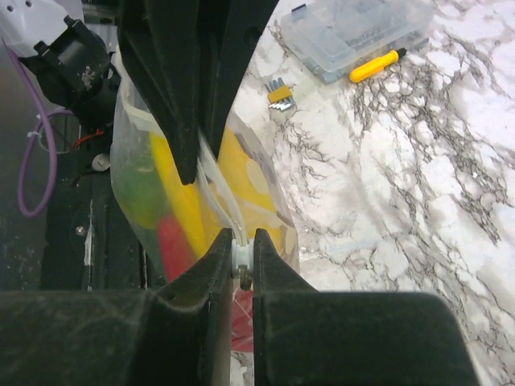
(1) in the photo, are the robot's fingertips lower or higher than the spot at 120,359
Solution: Higher.
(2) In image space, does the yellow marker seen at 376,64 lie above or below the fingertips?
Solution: Above.
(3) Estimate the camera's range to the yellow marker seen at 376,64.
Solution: About 0.471 m.
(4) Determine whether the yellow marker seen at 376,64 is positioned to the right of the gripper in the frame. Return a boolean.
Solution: True
